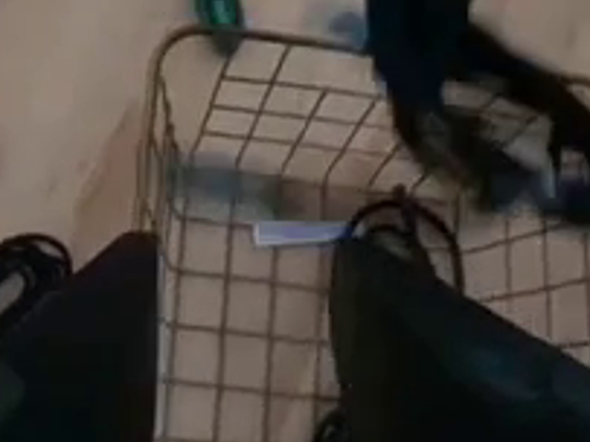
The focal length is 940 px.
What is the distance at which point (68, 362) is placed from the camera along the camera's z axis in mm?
72

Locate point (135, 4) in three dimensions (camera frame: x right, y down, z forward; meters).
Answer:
(-0.093, -0.126, 0.532)

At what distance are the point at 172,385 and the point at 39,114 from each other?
0.162 meters

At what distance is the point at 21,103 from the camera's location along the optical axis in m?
0.503

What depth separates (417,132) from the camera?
26.6 cm

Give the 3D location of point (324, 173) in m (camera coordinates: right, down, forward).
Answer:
(0.015, -0.028, 0.535)

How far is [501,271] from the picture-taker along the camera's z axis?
54.7 centimetres

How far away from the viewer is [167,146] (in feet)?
1.692

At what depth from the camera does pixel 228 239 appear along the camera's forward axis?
51.4 cm

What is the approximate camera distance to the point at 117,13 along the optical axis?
1.733 feet

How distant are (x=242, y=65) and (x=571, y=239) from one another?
0.211 meters

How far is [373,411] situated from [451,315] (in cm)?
1.6

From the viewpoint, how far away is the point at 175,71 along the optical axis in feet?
1.734

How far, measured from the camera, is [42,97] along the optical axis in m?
0.506

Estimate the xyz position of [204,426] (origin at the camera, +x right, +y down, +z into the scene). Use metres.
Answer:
(-0.047, 0.103, 0.488)
